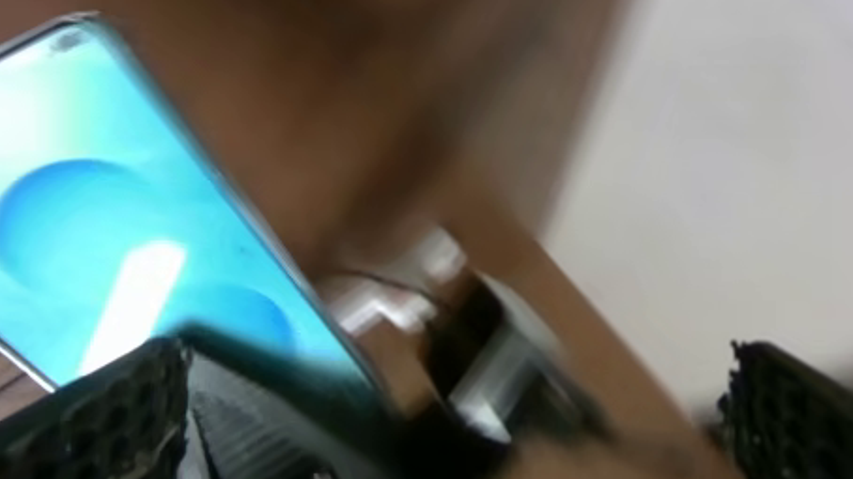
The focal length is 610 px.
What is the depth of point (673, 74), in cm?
54.8
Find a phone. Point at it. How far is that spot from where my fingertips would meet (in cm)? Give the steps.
Where the fingertips would meet: at (449, 375), depth ~ 9.5 cm
Phone: at (40, 192), depth ~ 14.3 cm
Ahead = object depth - fingertip depth = 14.3 - 9.5 = 4.8 cm
Right of the fingertips ~ -9.7 cm
Down from the fingertips ~ -2.6 cm
Total distance = sqrt(ahead**2 + right**2 + down**2) = sqrt(4.8**2 + (-9.7)**2 + (-2.6)**2) = 11.1 cm
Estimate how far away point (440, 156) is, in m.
0.529
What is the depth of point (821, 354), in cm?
60.7
